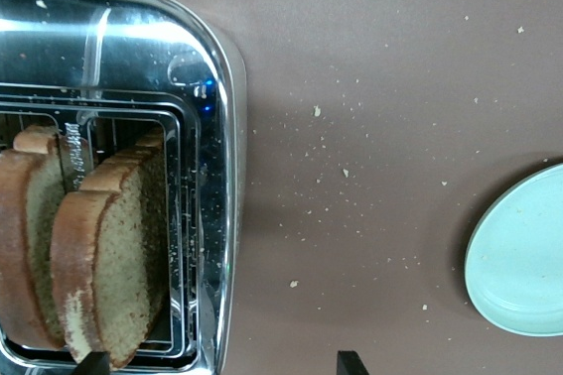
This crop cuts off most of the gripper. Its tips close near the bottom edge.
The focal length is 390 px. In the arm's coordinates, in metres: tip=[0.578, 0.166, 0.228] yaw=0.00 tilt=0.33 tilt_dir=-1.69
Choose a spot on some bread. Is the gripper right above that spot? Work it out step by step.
Bread: at (109, 241)
Going straight down, the gripper lands at: (233, 281)
Error right in the picture: about -0.053 m
Error up in the picture: about 0.042 m
Picture right, in the arm's axes = (cos(yaw), sin(yaw)) = (cos(0.00), sin(0.00)) = (1.000, 0.000)
Picture up, in the arm's axes = (-sin(yaw), cos(yaw)) = (0.000, 1.000)
Move = error right * picture right + error up * picture up = -0.053 * (1.000, 0.000) + 0.042 * (0.000, 1.000) = (-0.053, 0.042) m
New position = tip + move = (0.578, 0.166) + (-0.053, 0.042) = (0.525, 0.208) m
Length of the move = sqrt((-0.053)^2 + 0.042^2) = 0.068 m
Lined up (within 0.02 m)? 0.068 >= 0.02, so no
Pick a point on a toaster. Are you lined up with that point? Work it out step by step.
Toaster: at (109, 64)
Going straight down, the gripper lands at: (233, 281)
Error right in the picture: about -0.050 m
Error up in the picture: about 0.116 m
Picture right, in the arm's axes = (cos(yaw), sin(yaw)) = (cos(0.00), sin(0.00)) = (1.000, 0.000)
Picture up, in the arm's axes = (-sin(yaw), cos(yaw)) = (0.000, 1.000)
Move = error right * picture right + error up * picture up = -0.050 * (1.000, 0.000) + 0.116 * (0.000, 1.000) = (-0.050, 0.116) m
New position = tip + move = (0.578, 0.166) + (-0.050, 0.116) = (0.528, 0.282) m
Length of the move = sqrt((-0.050)^2 + 0.116^2) = 0.126 m
Lined up (within 0.02 m)? 0.126 >= 0.02, so no
